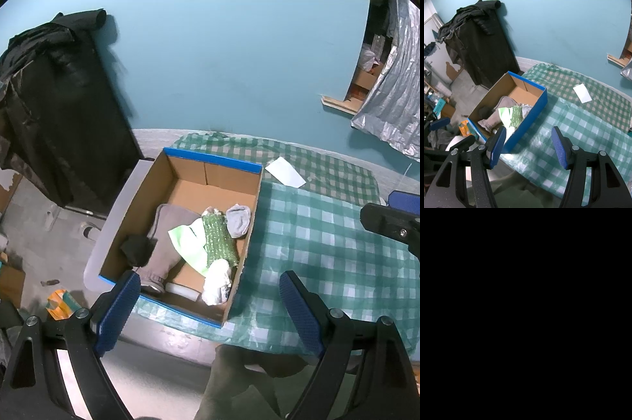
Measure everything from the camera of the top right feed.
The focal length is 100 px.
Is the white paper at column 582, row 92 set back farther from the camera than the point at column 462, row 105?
no

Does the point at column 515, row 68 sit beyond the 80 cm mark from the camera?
yes

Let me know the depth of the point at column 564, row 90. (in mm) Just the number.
858

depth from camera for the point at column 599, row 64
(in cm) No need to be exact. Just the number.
61

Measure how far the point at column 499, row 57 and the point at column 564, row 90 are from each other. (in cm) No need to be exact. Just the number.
77

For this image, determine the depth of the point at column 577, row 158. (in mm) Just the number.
66

